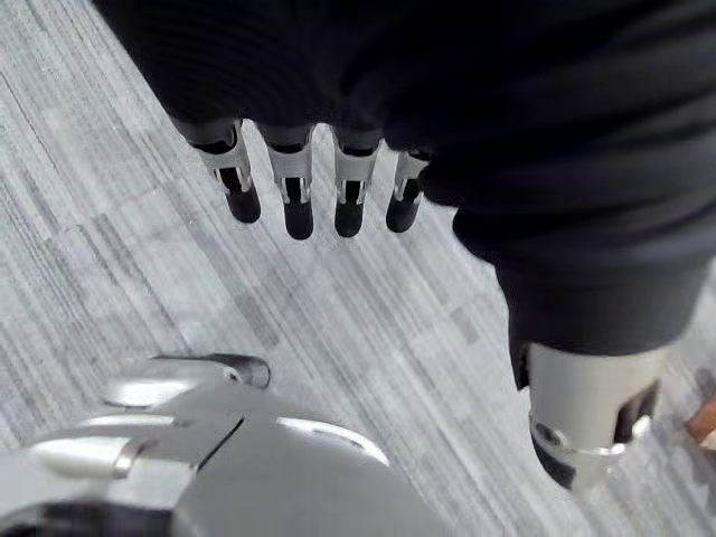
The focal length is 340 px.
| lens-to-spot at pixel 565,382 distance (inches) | 2.7 |
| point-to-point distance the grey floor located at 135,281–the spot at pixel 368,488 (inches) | 18.4 |
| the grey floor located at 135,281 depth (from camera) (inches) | 20.0 |
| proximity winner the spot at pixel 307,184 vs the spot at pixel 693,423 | spot at pixel 307,184 |
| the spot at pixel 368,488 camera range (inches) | 9.0 |
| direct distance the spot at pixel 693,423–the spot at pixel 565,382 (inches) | 34.5 |
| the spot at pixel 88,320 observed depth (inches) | 19.3 |
